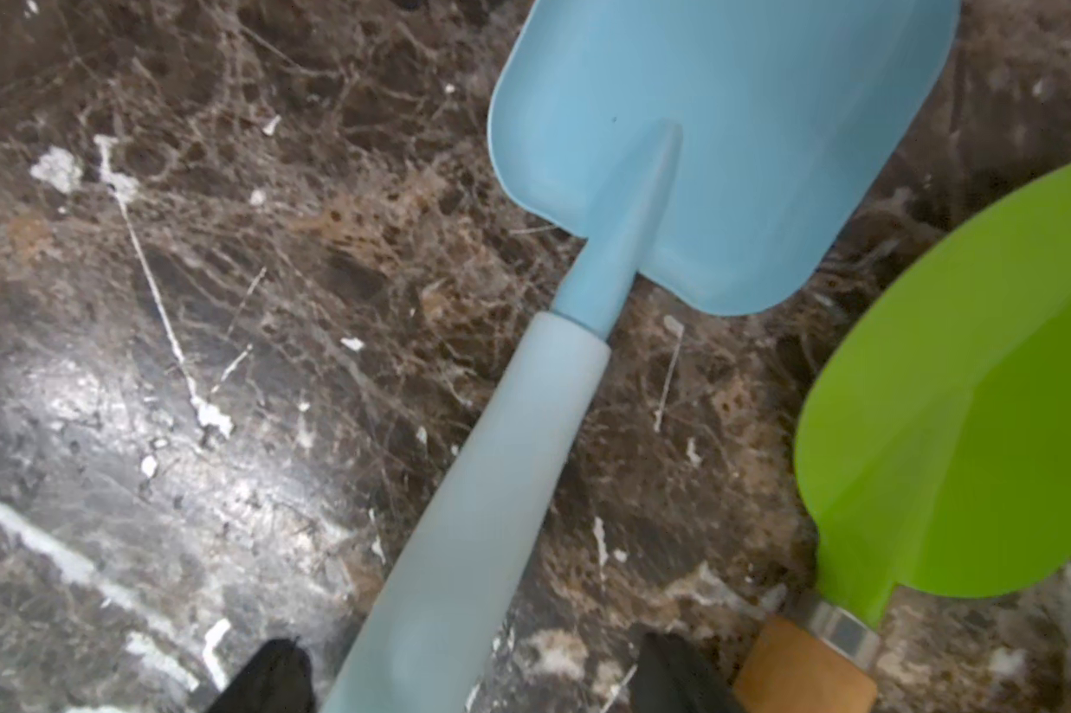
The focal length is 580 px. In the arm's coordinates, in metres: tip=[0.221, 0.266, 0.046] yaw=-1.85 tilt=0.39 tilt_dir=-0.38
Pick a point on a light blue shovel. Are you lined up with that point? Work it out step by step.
Light blue shovel: pixel (723, 44)
Spot straight below the gripper: (474, 625)
Offset right in the picture ≈ 0.048 m
Offset up in the picture ≈ 0.102 m
Picture right, in the arm's axes = (cos(yaw), sin(yaw)) = (cos(-1.85), sin(-1.85)) = (-0.276, -0.961)
Picture up, in the arm's axes = (-sin(yaw), cos(yaw)) = (0.961, -0.276)
Move = offset right × picture right + offset up × picture up = 0.048 × (-0.276, -0.961) + 0.102 × (0.961, -0.276) = (0.085, -0.074) m
New position = tip + move = (0.221, 0.266) + (0.085, -0.074) = (0.306, 0.192) m
Length of the move = √(0.085² + (-0.074)²) = 0.113 m
Lined up (within 0.02 m)? 0.113 ≥ 0.02, so no
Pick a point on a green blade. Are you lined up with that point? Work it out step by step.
Green blade: pixel (994, 405)
Spot straight below the gripper: (474, 625)
Offset right in the picture ≈ 0.115 m
Offset up in the picture ≈ 0.034 m
Picture right, in the arm's axes = (cos(yaw), sin(yaw)) = (cos(-1.85), sin(-1.85)) = (-0.276, -0.961)
Picture up, in the arm's axes = (-sin(yaw), cos(yaw)) = (0.961, -0.276)
Move = offset right × picture right + offset up × picture up = 0.115 × (-0.276, -0.961) + 0.034 × (0.961, -0.276) = (0.001, -0.120) m
New position = tip + move = (0.221, 0.266) + (0.001, -0.120) = (0.222, 0.146) m
Length of the move = √(0.001² + (-0.120)²) = 0.120 m
Lined up (within 0.02 m)? 0.120 ≥ 0.02, so no
